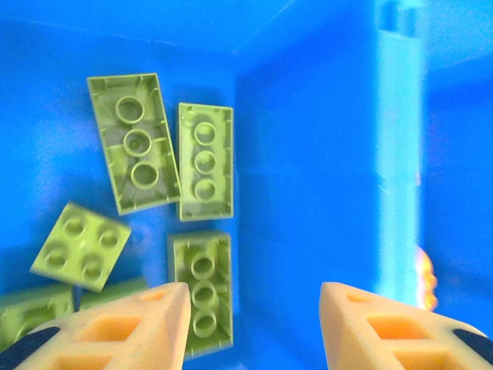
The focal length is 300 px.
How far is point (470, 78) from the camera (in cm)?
20.3
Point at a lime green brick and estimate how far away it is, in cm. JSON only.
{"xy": [204, 125], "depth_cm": 17.1}
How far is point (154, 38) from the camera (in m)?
0.159
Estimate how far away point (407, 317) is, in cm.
6.8
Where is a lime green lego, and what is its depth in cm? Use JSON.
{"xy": [127, 102], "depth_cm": 14.5}
